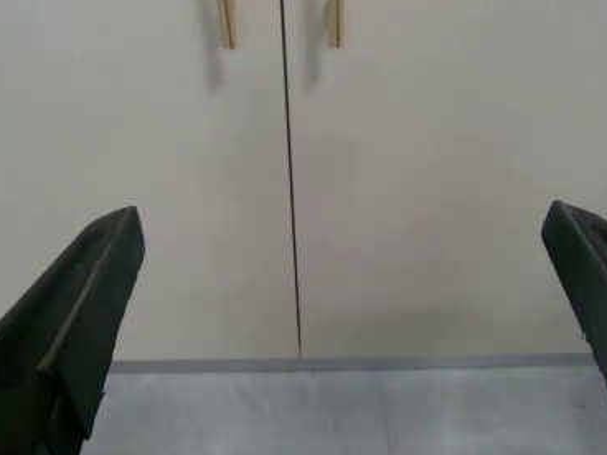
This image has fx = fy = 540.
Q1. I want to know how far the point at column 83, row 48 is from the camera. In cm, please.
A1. Approximately 43.1cm.

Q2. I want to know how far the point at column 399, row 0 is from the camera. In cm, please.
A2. Approximately 41.0cm.

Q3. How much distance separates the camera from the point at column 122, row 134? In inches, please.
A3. Approximately 19.0in.

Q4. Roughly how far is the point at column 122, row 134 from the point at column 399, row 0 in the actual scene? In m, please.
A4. Approximately 0.259m.

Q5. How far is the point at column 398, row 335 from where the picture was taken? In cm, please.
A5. Approximately 69.5cm.

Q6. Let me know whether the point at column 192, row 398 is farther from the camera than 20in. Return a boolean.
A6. True

